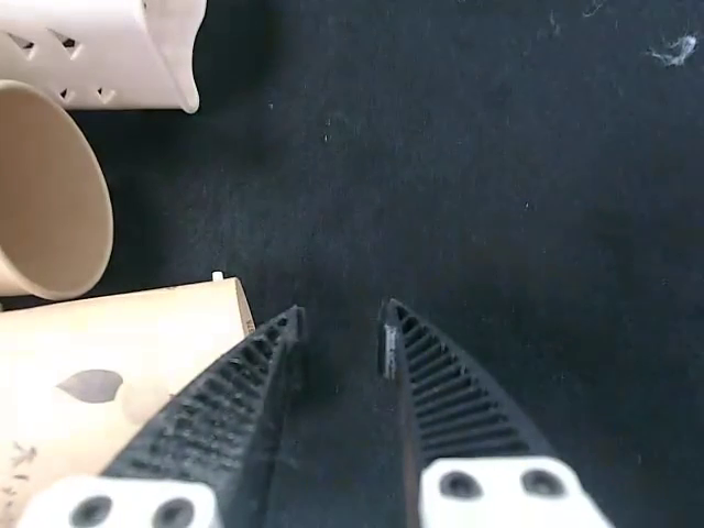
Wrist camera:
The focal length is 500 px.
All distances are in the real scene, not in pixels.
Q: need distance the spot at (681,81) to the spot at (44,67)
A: About 264 millimetres
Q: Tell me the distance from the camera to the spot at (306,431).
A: About 191 millimetres
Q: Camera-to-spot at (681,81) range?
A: About 225 millimetres
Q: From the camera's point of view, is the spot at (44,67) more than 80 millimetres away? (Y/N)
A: Y
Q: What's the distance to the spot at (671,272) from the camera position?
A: About 203 millimetres
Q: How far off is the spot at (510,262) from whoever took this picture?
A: About 205 millimetres
